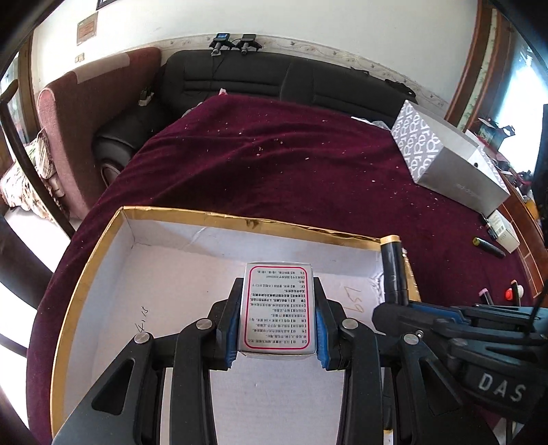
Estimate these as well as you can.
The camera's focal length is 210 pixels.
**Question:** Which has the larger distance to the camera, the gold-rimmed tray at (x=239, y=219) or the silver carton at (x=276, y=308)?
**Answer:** The gold-rimmed tray

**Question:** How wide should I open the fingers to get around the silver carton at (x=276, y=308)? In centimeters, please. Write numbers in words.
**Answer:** Three centimetres

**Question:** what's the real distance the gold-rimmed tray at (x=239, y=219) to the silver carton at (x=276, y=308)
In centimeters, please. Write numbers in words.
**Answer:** Seven centimetres

